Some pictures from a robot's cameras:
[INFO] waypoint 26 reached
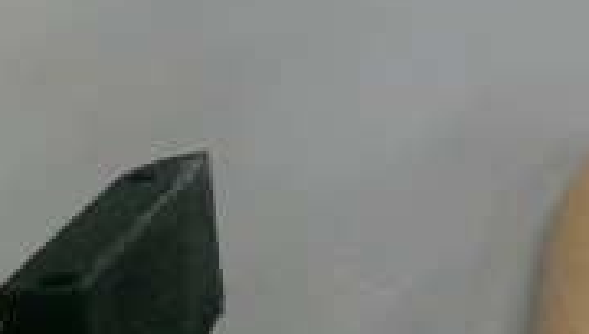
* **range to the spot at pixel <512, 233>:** 175 millimeters.
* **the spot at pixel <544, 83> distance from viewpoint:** 190 millimeters.
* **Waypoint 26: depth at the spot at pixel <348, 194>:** 182 millimeters.
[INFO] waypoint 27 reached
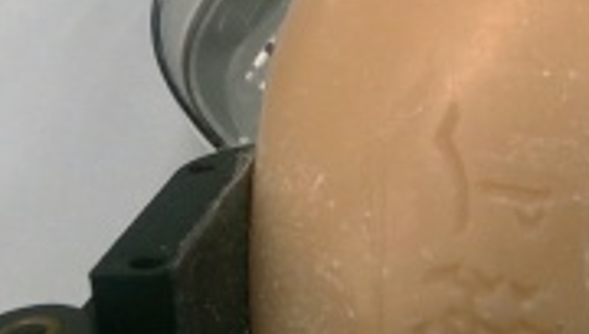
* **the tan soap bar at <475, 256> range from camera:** 75 millimeters.
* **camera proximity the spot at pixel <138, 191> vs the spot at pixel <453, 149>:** The spot at pixel <453, 149>.
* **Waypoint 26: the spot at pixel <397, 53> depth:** 197 millimeters.
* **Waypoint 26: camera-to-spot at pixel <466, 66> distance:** 194 millimeters.
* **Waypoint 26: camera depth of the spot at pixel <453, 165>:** 183 millimeters.
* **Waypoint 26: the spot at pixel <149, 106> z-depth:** 197 millimeters.
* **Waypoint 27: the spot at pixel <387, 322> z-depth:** 76 millimeters.
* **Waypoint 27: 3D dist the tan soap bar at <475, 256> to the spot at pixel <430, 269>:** 5 millimeters.
